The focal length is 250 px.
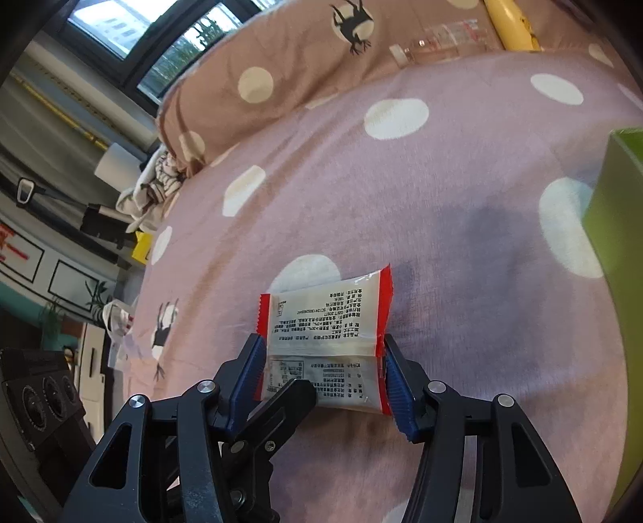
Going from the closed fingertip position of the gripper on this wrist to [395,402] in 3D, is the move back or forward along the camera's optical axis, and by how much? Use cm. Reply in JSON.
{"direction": "back", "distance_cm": 4.5}

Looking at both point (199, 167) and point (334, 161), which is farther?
point (199, 167)

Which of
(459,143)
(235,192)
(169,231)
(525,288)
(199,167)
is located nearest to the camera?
(525,288)

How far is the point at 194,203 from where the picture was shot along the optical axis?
0.34m

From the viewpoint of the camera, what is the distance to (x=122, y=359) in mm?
585

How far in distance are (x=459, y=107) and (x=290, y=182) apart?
181 millimetres

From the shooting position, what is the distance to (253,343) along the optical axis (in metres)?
0.10

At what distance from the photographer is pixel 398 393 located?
0.08m

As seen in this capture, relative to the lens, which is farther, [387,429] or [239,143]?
[239,143]

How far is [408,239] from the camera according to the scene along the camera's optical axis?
144mm

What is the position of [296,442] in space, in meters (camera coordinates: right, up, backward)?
(-0.014, -0.103, -0.127)

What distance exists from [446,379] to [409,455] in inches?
1.71

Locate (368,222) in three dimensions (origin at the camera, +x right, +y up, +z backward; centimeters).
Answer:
(3.3, 3.6, -16.4)

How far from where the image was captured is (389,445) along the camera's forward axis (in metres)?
0.10

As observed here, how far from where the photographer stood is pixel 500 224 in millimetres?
114

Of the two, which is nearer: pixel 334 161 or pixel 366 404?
pixel 366 404

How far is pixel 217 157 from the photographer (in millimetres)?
435

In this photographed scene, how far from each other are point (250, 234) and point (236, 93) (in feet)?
1.02

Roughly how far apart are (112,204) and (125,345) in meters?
1.02

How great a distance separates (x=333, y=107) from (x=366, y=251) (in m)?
0.22

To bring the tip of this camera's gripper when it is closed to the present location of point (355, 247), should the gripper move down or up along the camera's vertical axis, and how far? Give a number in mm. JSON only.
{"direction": "up", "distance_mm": 55}

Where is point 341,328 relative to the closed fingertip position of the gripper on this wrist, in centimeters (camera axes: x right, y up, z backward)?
(0.9, 1.0, 1.0)

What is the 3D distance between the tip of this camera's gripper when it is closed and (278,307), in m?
0.04

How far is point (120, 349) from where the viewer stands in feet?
1.90

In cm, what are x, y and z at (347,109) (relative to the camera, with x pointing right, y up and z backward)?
(3.1, 19.0, -23.9)

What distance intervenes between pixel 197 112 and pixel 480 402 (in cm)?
54.9

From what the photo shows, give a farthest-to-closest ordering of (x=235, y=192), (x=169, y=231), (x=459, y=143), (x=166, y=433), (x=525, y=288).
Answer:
1. (x=169, y=231)
2. (x=235, y=192)
3. (x=459, y=143)
4. (x=525, y=288)
5. (x=166, y=433)
